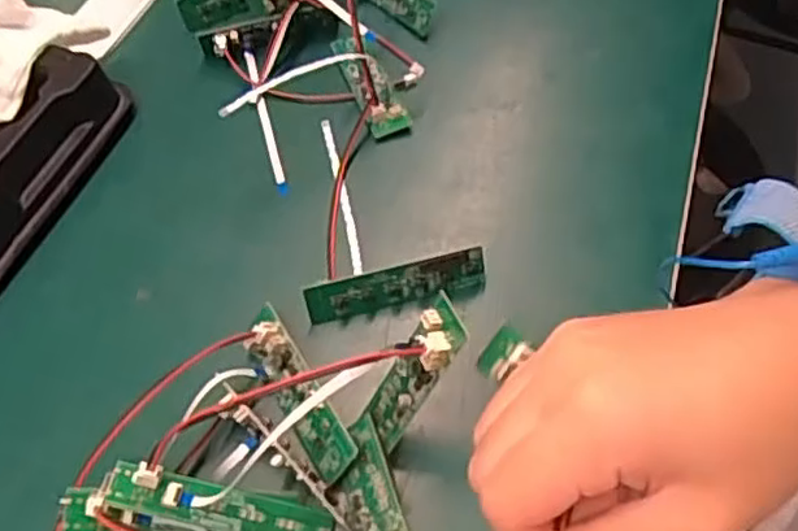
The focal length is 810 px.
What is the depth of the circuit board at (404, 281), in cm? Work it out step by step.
Opposite edges: (306, 308), (484, 268)
True span ≈ 8.4 cm
Span in pixels = √((484 − 306)² + (308 − 268)²) = 182 px
Distance from the camera = focal length × true span / span in pixels = 810 × 8.4 / 182 = 37.4 cm
